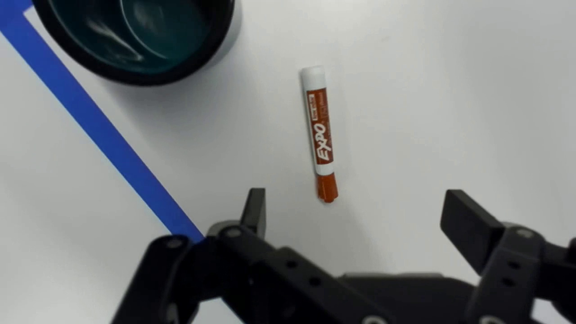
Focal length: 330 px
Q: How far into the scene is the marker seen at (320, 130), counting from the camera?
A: 27.7 cm
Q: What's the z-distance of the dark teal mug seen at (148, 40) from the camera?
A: 24.8 cm
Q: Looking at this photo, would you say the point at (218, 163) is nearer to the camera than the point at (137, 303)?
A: no
